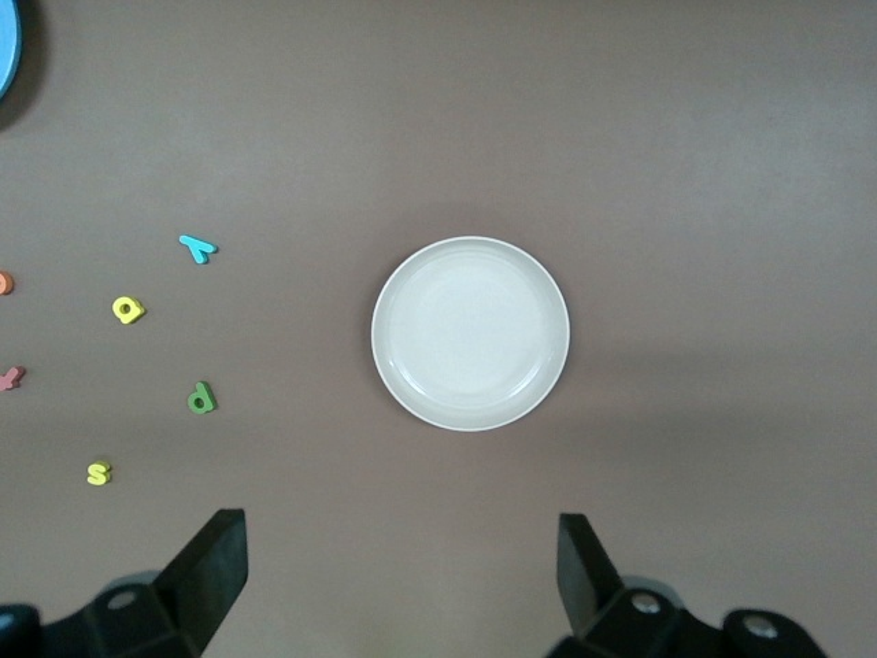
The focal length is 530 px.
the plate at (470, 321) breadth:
19.8 centimetres
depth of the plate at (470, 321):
54.9 centimetres
